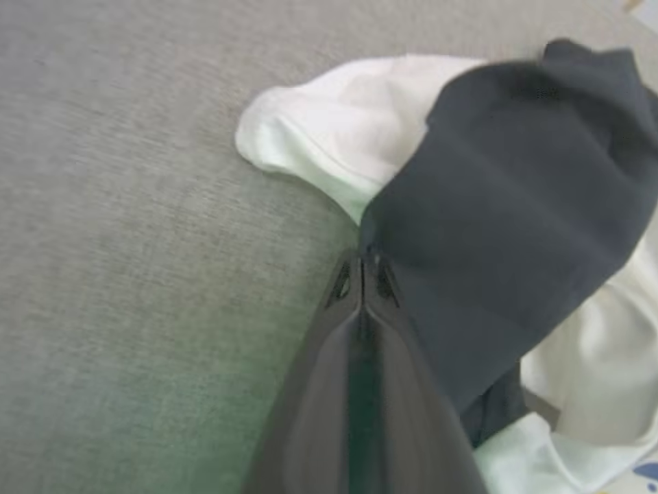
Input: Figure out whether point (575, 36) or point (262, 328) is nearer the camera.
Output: point (262, 328)
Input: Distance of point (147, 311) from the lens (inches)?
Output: Estimated at 4.2in.
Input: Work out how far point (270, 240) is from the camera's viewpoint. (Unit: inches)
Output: The depth is 4.6in.
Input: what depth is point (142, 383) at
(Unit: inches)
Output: Point (142, 383) sits about 4.1in away.
